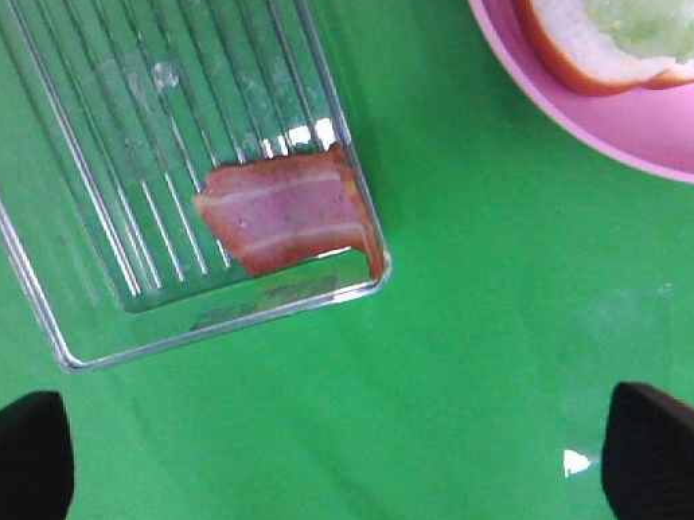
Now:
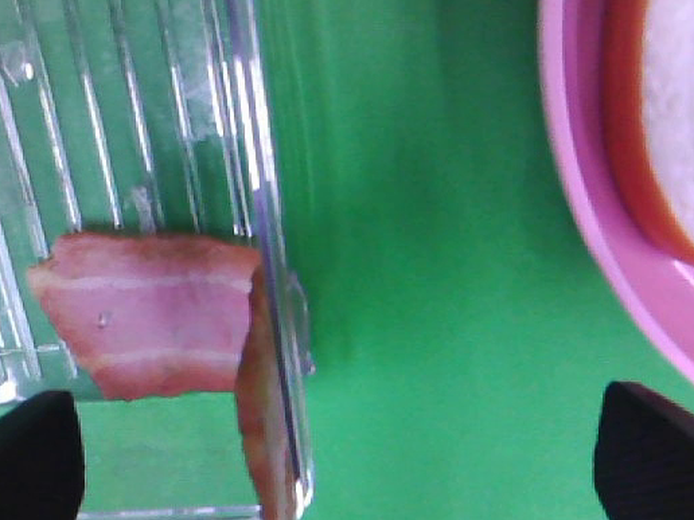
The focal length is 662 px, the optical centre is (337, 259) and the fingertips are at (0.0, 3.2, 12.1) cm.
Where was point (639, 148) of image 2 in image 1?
[538, 27]
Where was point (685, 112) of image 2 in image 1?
out of view
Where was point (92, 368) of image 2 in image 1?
[239, 257]
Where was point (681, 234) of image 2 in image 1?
[578, 72]
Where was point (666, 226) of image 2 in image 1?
[569, 70]
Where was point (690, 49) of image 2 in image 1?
out of view
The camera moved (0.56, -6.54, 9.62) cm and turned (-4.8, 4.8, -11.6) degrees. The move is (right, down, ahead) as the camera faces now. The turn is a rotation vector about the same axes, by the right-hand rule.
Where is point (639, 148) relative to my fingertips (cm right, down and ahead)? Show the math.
Match in image 1: (538, 27)
Lens distortion: small
Corrected for the turn = (538, 27) rotated by (4.8, -4.8, 11.6) degrees = (532, 10)
Shift in y = 10 − 148 = -138 px
Pixels from centre = 10 − 259 = -249 px
Depth = (focal length × move down − pixels from centre × move ahead) / shift = (662 × (-6.54) − (-249) × 9.62) / (-138) = (-4329.48 − (-2395.38)) / (-138) = -1934.1 / (-138) = 14.0 cm
Right of the camera = (x − centre x) × depth / focal length = (639 − 337) × 14.0 / 662 = 6.4 cm
Down from the camera = (y − centre y) × depth / focal length = (148 − 259) × 14.0 / 662 = -2.3 cm
Offset = (right, down, depth) − fingertips = (6.4, -2.3, 14.0) − (0.0, 3.2, 12.1) = (6.4, -5.5, 1.9) cm
Is that point where the fingertips would close? no
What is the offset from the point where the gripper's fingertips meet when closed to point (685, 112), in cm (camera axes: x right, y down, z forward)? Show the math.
Match in image 1: out of view, so can't triangulate
Estimated depth ≈ 13.6 cm
Right of the camera ≈ 7.0 cm
Down from the camera ≈ -3.0 cm
Offset = (right, down, depth) − fingertips = (7.0, -3.0, 13.6) − (0.0, 3.2, 12.1) = (7.0, -6.2, 1.5) cm
Is that point where the fingertips would close? no
